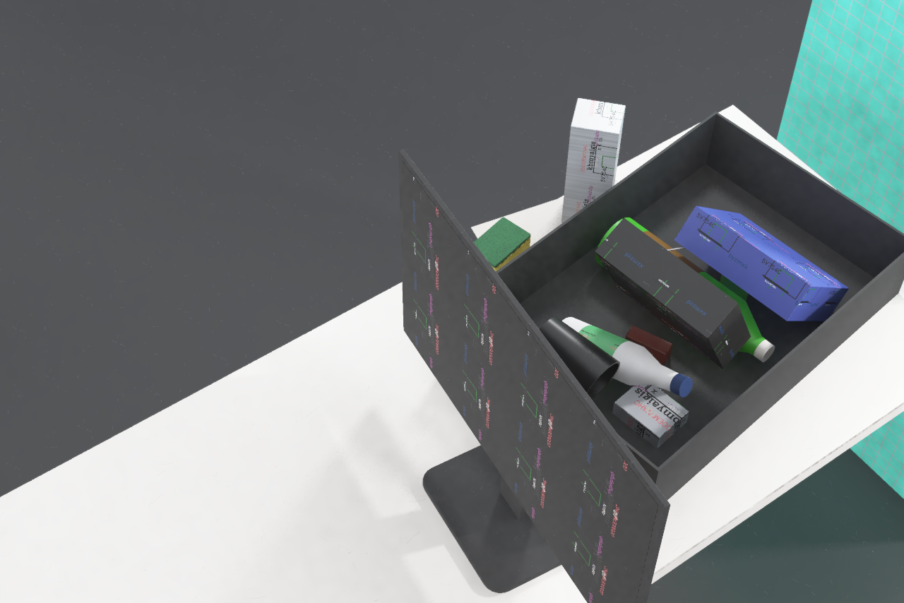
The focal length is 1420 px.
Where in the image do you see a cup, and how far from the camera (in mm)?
[580,356], 2012 mm

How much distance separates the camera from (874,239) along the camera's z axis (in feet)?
7.305

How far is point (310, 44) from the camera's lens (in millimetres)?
3834

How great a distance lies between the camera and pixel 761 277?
82.30 inches

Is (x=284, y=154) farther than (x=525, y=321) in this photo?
Yes

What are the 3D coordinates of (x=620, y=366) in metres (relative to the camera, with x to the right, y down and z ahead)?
(0.243, 0.093, 2.050)

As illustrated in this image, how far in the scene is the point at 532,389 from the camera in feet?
5.583

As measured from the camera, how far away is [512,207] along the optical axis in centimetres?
345.7

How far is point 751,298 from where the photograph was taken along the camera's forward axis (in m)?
2.247

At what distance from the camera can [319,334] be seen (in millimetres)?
2198

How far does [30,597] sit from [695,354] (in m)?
1.027

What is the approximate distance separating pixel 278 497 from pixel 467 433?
29.0 cm

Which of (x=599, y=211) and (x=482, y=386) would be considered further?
(x=599, y=211)

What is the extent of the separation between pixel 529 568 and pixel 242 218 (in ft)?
5.612

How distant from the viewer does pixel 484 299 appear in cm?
173.5

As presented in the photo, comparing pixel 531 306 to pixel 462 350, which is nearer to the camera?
pixel 462 350

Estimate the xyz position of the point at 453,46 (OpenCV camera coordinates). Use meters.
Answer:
(0.003, -0.687, 3.832)

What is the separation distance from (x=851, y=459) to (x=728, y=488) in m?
1.077

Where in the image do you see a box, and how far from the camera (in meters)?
(650,413), 2.069 meters
